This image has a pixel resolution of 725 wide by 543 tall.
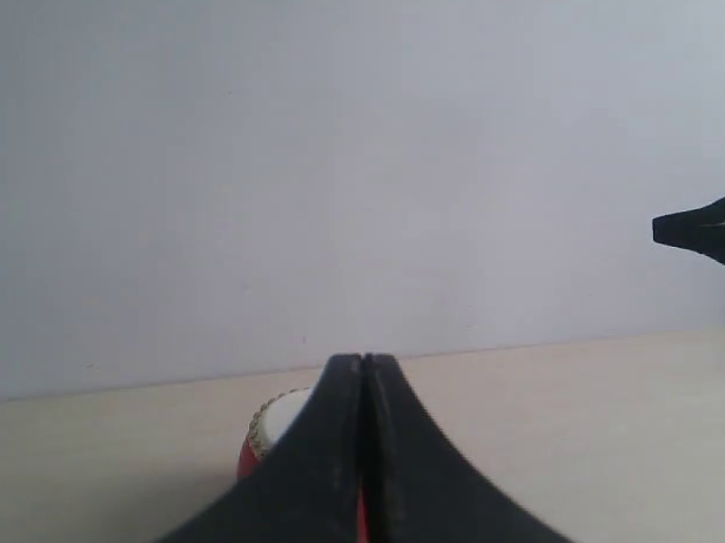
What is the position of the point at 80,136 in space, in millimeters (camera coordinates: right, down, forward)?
(-286, -137, 586)

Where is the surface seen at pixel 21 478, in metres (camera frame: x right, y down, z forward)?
(-0.326, 0.198, 0.569)

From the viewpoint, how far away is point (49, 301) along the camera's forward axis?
0.646 metres

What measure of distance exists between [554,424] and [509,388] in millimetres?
83

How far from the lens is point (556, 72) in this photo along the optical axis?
0.734 metres

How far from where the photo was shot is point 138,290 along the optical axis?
0.674m

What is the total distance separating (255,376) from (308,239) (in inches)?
7.76

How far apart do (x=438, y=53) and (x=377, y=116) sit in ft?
0.337

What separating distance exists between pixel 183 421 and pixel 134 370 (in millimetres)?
99

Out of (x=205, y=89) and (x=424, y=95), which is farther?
(x=424, y=95)

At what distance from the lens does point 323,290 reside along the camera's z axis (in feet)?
2.483

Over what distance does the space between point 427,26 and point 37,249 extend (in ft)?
1.619

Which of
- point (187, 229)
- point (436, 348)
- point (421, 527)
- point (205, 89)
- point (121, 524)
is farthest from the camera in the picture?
point (436, 348)

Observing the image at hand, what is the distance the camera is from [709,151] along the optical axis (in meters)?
0.873

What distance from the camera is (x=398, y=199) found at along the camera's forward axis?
737mm

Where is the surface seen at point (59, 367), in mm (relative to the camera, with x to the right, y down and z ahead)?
(-351, 110, 683)

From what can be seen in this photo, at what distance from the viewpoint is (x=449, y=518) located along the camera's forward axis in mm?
65

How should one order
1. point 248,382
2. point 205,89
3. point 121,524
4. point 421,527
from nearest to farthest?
point 421,527, point 121,524, point 205,89, point 248,382

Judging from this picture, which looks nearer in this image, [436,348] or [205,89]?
[205,89]

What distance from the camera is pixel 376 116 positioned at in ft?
2.229

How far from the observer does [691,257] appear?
95.4cm

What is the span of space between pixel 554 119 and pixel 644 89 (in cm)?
14.3

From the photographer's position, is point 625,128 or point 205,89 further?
point 625,128
